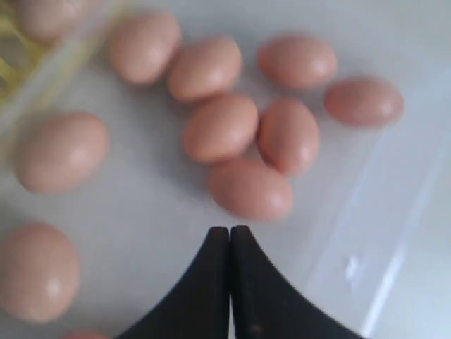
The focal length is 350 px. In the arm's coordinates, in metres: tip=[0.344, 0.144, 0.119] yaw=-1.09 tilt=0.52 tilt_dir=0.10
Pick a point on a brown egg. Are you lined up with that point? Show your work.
Brown egg: pixel (39, 277)
Going straight down, the gripper lands at: (183, 223)
Gap right in the picture: about -0.080 m
Gap up in the picture: about -0.025 m
Picture right, in the arm's axes = (cos(yaw), sin(yaw)) = (cos(-1.09), sin(-1.09)) = (0.462, -0.887)
Picture up, in the arm's axes = (-sin(yaw), cos(yaw)) = (0.887, 0.462)
Move = gap right * picture right + gap up * picture up = -0.080 * (0.462, -0.887) + (-0.025) * (0.887, 0.462) = (-0.059, 0.059) m
Target = tip + move = (0.344, 0.144) + (-0.059, 0.059) = (0.285, 0.203) m
Distance to move = sqrt((-0.059)^2 + 0.059^2) = 0.083 m
Lined up (within 0.02 m)? 0.083 >= 0.02, so no
